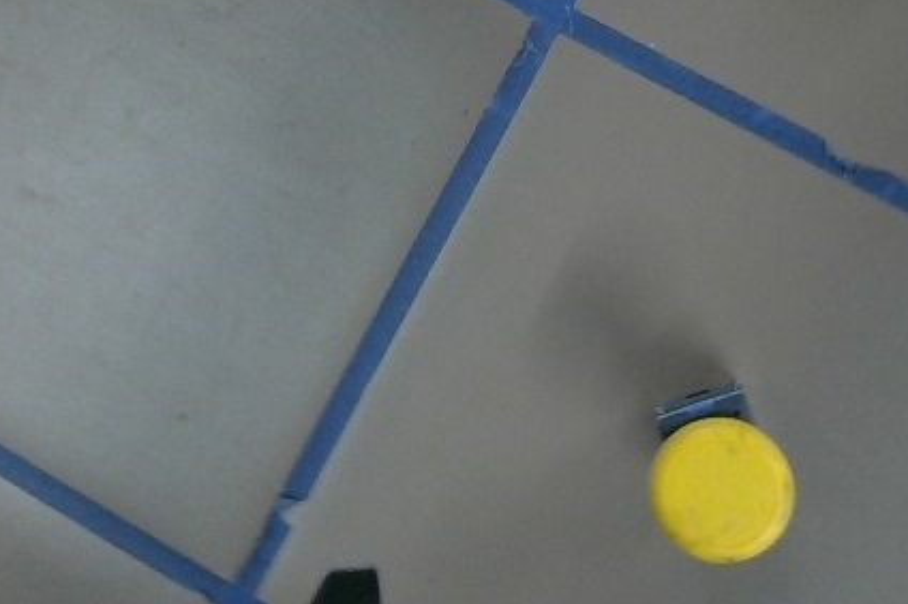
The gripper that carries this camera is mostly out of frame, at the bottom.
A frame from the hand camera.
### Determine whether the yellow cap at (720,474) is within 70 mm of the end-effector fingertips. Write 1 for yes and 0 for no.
0

